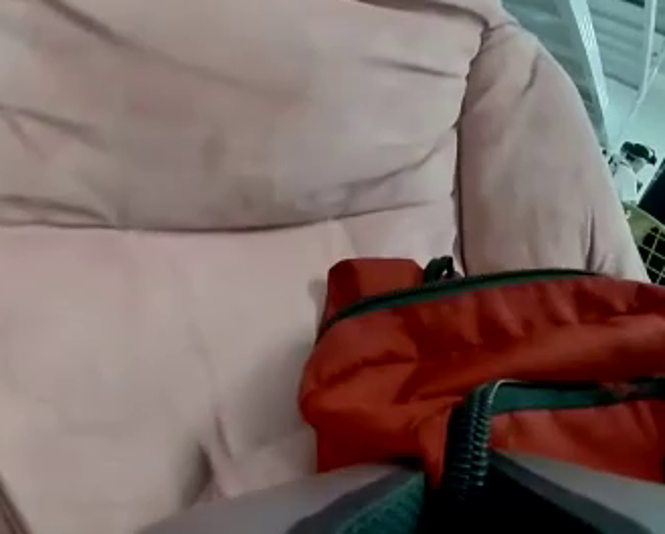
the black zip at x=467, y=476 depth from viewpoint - 7.4 centimetres
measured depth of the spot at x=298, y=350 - 19.2 centimetres
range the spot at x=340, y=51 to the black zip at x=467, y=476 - 19.6 centimetres
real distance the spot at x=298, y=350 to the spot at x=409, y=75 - 18.4 centimetres
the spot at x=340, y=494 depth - 7.2 centimetres
